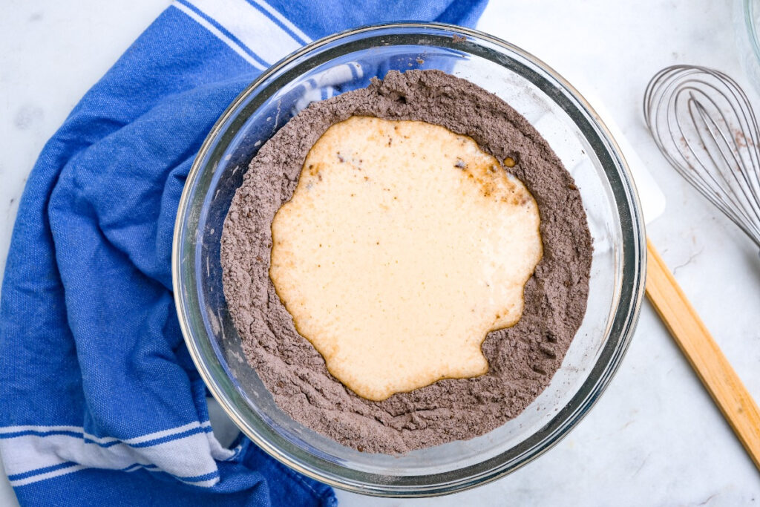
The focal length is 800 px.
Could a parallel gripper set to 50 cm close around the clear glass bowl rim? Yes
Quick check: width of the glass mixing bowl? Use cm. Digits only. 25.8
For this image, determine the depth of the clear glass bowl rim. Use cm. Digits only. 43.5
